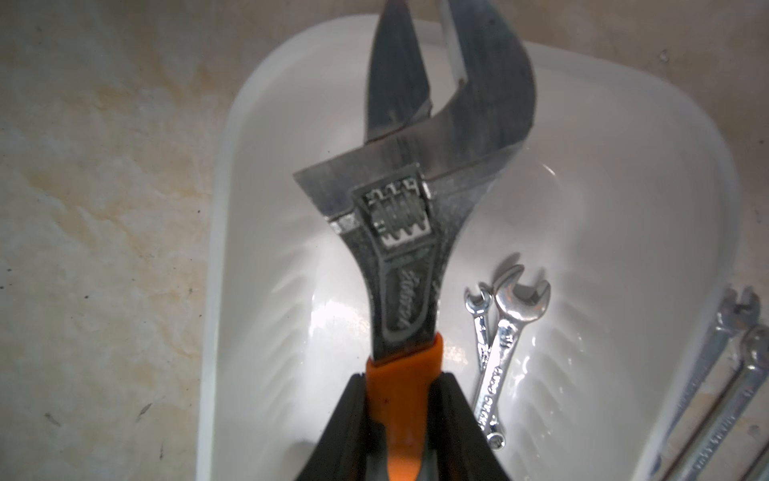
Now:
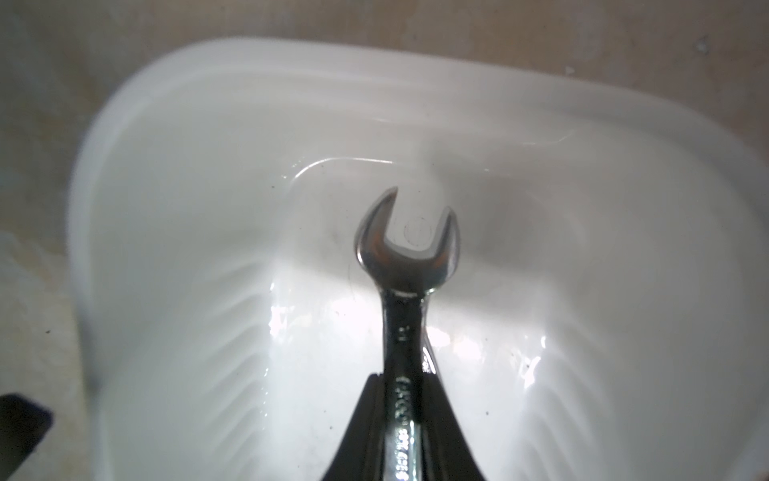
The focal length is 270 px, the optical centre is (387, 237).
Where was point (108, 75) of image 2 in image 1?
[177, 53]
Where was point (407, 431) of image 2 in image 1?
moved
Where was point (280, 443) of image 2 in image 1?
[319, 396]
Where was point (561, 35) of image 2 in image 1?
[564, 42]
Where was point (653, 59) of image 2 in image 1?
[630, 63]
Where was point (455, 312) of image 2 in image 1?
[480, 266]
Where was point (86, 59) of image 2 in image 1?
[155, 38]
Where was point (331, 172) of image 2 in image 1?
hidden
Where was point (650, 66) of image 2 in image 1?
[628, 68]
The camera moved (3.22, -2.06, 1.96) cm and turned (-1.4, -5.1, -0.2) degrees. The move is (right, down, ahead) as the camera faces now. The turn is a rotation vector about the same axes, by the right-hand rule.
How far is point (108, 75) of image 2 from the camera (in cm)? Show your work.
Same point in image 1: (177, 53)
Lens distortion: small, but non-square pixels can throw off triangulation
Depth by eye ≈ 11.8 cm
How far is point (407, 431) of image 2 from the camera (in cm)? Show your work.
Same point in image 1: it moved, so can't triangulate
Depth by eye ≈ 6.8 cm
